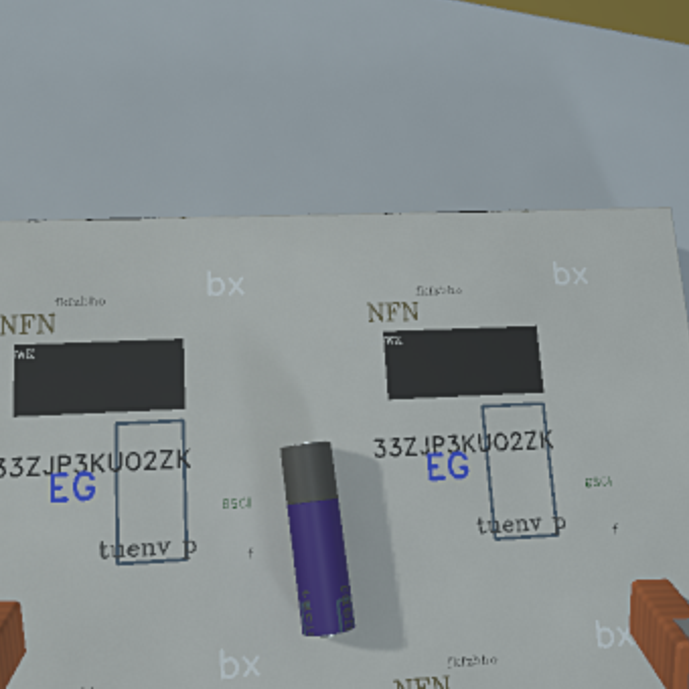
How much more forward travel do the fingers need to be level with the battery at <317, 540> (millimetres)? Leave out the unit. 91
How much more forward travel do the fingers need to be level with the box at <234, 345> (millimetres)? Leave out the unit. 124
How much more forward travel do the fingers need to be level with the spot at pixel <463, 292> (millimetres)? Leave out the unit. 137
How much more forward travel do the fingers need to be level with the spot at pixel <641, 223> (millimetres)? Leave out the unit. 153
